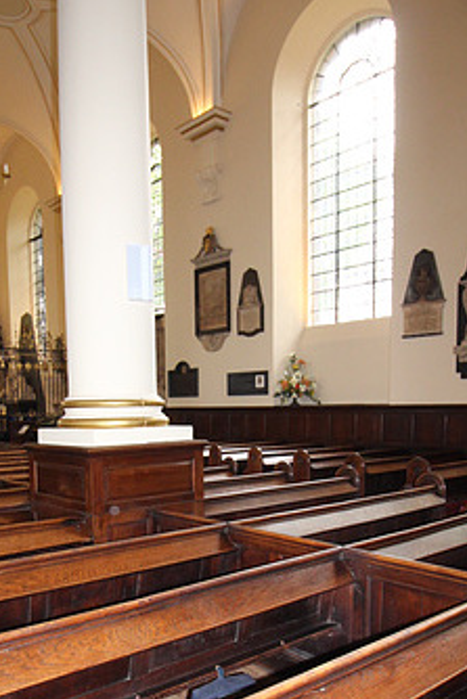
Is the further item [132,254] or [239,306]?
[239,306]

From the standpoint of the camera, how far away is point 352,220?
996 centimetres

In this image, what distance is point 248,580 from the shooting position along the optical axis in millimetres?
2108

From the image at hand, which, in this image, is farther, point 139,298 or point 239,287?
point 239,287

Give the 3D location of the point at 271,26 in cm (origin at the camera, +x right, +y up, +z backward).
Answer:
(52, 471, -1068)

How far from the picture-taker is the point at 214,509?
12.3 feet

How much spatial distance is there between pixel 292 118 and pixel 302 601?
928cm

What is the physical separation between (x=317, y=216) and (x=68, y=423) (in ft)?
25.6

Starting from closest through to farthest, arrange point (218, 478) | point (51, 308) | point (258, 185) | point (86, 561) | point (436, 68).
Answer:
point (86, 561) → point (218, 478) → point (436, 68) → point (258, 185) → point (51, 308)

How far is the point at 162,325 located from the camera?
13.0m

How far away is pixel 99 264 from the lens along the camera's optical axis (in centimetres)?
349

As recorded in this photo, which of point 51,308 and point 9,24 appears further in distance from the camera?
point 51,308

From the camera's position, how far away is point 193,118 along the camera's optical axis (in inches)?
458

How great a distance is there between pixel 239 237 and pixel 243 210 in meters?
0.41

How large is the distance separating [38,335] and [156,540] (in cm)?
1481

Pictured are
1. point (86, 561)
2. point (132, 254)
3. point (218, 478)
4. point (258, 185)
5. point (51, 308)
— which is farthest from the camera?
point (51, 308)

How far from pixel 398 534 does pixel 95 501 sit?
1470 mm

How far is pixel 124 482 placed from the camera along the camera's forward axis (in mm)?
3256

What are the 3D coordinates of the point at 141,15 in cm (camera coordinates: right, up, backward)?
(-50, 173, -377)

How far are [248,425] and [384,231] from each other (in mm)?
3481

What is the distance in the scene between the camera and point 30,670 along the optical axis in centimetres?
152

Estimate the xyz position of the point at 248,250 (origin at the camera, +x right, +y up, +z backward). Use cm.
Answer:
(21, 151, -1070)

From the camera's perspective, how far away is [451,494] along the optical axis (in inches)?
201
